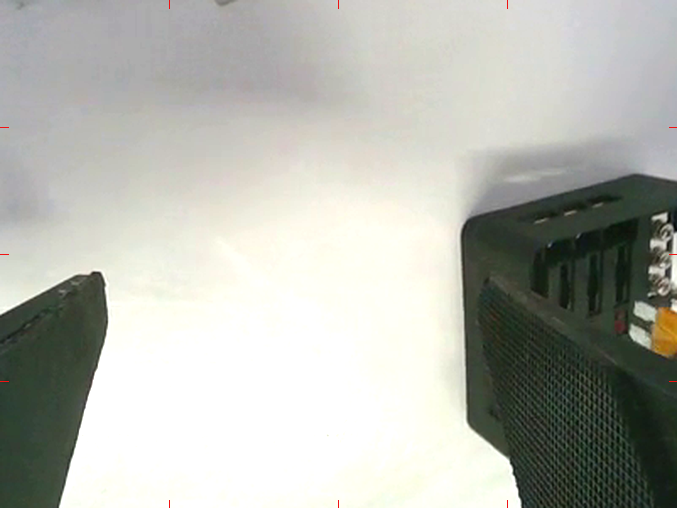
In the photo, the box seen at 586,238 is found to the right of the gripper.
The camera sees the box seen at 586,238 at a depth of 20.4 cm.
